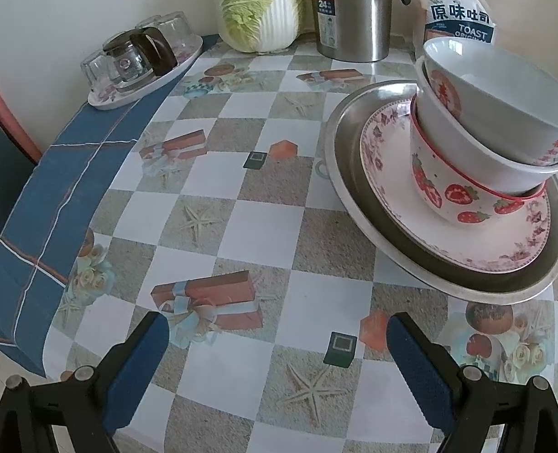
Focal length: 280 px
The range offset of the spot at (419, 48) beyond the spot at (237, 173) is 6 cm.
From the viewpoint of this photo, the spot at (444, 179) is 14 cm away.
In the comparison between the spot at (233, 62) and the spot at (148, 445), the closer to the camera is the spot at (148, 445).
